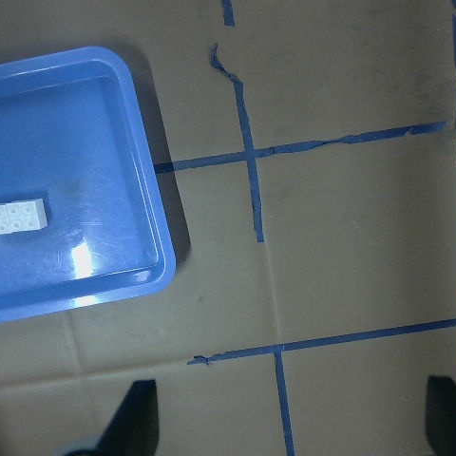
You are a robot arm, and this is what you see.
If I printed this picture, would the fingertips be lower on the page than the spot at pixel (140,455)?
No
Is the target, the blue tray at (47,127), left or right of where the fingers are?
Left
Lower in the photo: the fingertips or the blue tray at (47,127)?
The fingertips
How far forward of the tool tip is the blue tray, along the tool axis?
336 mm
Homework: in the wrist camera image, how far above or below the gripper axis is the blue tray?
Up 131 mm
